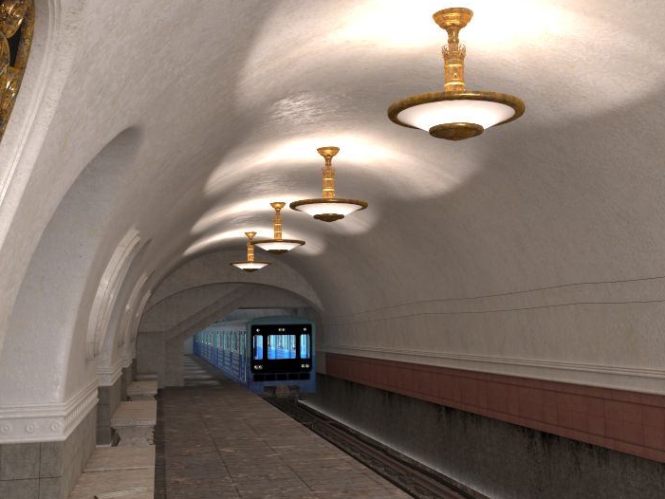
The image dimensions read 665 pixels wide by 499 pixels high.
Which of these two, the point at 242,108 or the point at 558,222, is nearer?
the point at 242,108

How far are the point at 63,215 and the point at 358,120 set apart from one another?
14.4 feet

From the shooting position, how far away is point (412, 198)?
12.5 metres

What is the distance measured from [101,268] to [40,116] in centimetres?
465

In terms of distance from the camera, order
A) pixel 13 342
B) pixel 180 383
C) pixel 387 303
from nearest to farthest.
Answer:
pixel 13 342, pixel 387 303, pixel 180 383

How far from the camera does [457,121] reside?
589 centimetres

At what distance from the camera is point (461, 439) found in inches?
571

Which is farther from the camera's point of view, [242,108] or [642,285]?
[642,285]

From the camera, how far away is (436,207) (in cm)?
1215

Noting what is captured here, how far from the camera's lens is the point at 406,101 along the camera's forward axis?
19.0 ft

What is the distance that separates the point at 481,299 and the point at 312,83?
635cm

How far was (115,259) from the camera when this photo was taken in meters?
7.26

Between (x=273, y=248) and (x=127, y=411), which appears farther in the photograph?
(x=273, y=248)

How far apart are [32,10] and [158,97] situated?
2586 mm

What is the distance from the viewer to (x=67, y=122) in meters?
3.13

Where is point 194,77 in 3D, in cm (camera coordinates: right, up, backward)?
(-81, 102, -500)

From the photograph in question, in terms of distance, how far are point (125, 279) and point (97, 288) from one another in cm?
467

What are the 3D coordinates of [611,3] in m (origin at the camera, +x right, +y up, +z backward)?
(1.91, 1.69, -5.61)

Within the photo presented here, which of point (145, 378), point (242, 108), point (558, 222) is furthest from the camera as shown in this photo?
point (145, 378)

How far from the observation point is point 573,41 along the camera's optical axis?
632 cm

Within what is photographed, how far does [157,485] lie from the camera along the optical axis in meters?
9.66

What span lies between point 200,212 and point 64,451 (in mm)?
7560

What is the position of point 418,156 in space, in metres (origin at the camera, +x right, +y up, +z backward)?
(1.09, 1.18, -10.52)
